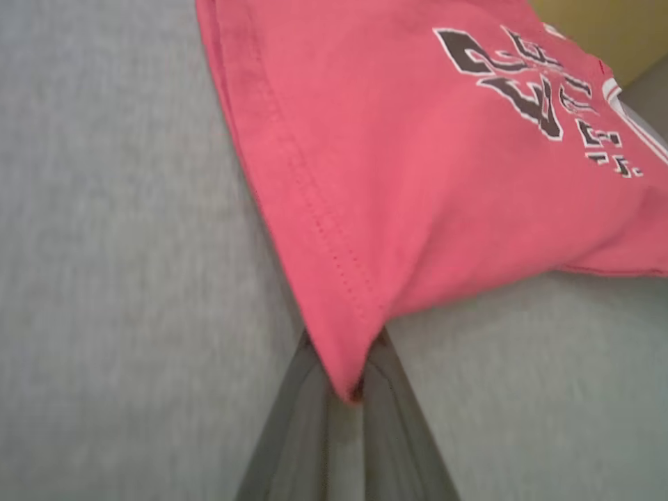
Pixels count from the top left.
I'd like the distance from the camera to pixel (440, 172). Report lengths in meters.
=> Its depth is about 0.121 m.
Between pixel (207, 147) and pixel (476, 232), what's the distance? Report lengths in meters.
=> Estimated: 0.092 m.
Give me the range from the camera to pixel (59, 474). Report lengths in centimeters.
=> It's roughly 6.2 cm from the lens.
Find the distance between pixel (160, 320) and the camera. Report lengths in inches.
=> Around 3.2 in.
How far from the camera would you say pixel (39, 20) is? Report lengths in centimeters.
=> I'd say 9.9 cm.
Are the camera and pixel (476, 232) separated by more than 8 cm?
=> yes
